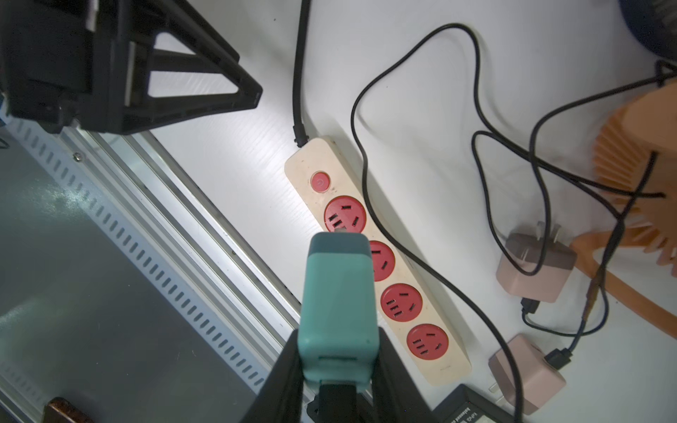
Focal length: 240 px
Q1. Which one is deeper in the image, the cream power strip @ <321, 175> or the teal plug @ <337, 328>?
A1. the cream power strip

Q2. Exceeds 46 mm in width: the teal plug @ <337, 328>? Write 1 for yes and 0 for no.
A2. 0

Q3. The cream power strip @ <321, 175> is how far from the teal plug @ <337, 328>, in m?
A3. 0.14 m

